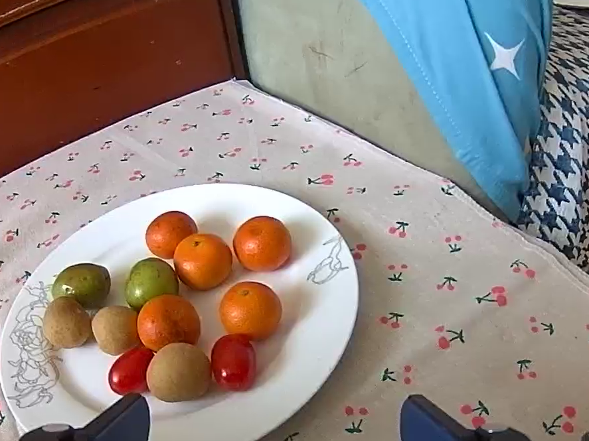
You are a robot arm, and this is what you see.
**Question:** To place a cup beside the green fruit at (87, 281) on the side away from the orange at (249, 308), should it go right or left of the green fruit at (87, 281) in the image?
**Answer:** left

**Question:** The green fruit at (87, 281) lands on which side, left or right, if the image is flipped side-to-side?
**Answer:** right

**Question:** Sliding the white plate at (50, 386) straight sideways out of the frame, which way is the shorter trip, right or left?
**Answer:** left

